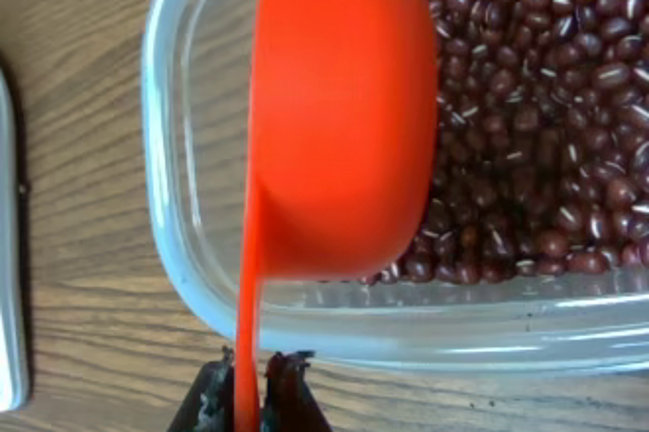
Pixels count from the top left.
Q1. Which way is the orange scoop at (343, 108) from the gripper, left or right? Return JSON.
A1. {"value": "right"}

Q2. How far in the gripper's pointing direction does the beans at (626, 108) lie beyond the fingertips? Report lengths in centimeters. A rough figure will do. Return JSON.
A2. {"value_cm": 7}

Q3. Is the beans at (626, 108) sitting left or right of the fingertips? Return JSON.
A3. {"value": "right"}

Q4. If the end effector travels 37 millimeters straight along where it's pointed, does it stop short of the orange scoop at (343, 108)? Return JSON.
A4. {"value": false}

